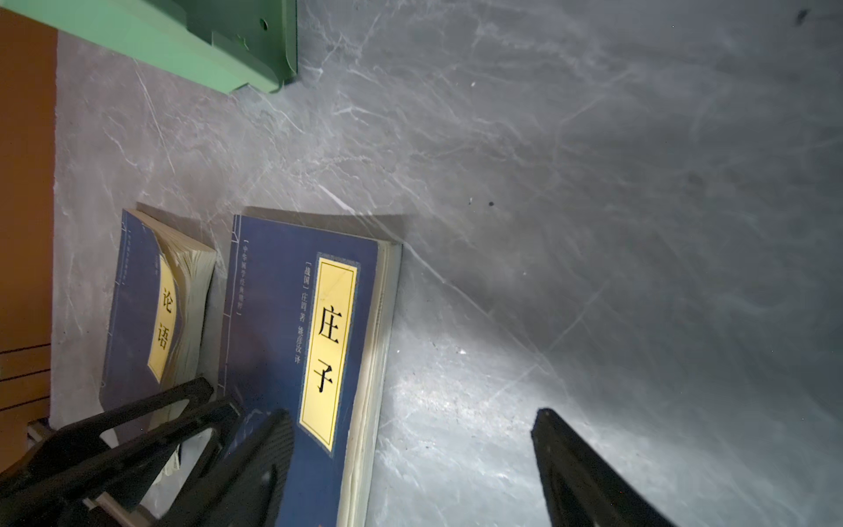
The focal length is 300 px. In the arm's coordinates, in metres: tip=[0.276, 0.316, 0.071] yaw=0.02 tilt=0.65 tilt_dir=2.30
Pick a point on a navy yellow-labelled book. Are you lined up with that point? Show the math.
Navy yellow-labelled book: pixel (311, 290)
Spot straight below the gripper: (466, 368)
Offset right in the picture ≈ -0.088 m
Offset up in the picture ≈ 0.034 m
Picture right, in the arm's axes = (cos(yaw), sin(yaw)) = (cos(0.02), sin(0.02)) = (1.000, 0.020)
Picture up, in the arm's axes = (-sin(yaw), cos(yaw)) = (-0.020, 1.000)
Move = offset right × picture right + offset up × picture up = -0.088 × (1.000, 0.020) + 0.034 × (-0.020, 1.000) = (-0.089, 0.032) m
Goal = tip + move = (0.276, 0.316) + (-0.089, 0.032) = (0.187, 0.348) m
Length of the move = √((-0.089)² + 0.032²) = 0.095 m
Lined up (within 0.02 m)? 0.095 ≥ 0.02, so no
